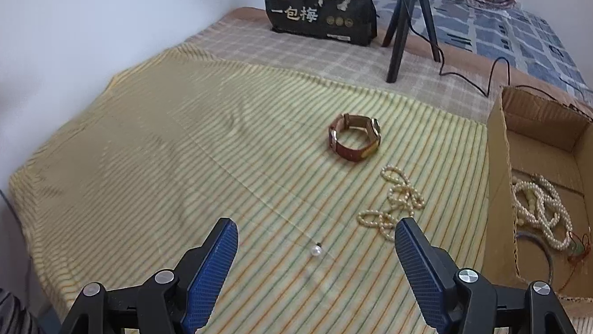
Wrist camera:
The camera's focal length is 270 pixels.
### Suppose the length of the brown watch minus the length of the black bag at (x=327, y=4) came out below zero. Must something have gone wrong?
No.

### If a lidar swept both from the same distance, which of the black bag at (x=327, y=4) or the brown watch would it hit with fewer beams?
The brown watch.

